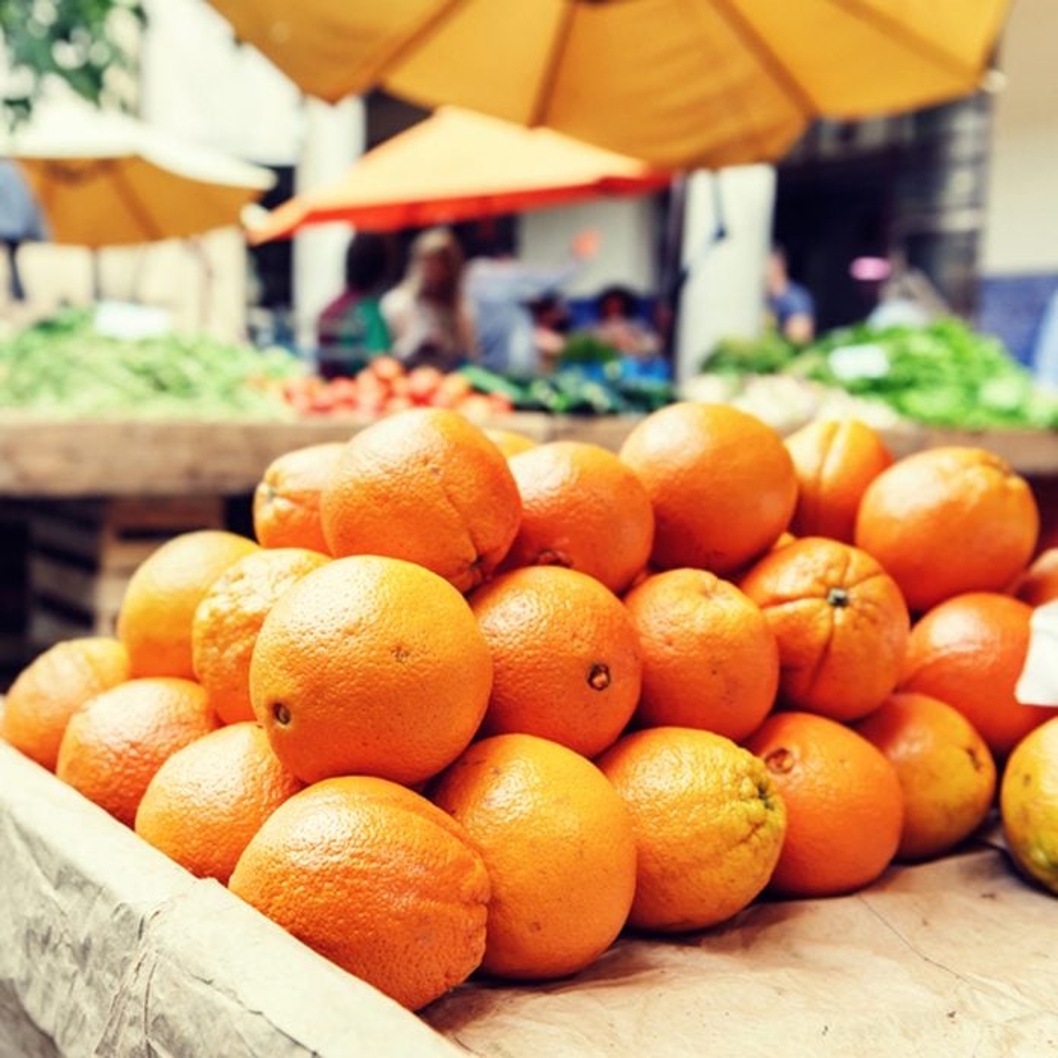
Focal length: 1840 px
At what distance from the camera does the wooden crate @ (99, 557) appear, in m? approximately 3.973 meters
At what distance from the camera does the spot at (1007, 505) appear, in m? approximately 2.897 meters
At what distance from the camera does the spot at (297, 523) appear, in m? approximately 2.817 meters
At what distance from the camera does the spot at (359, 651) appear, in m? approximately 2.631 meters
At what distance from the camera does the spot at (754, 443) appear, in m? approximately 2.841 meters
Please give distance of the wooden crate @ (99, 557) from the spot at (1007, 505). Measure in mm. approximately 1998 millimeters
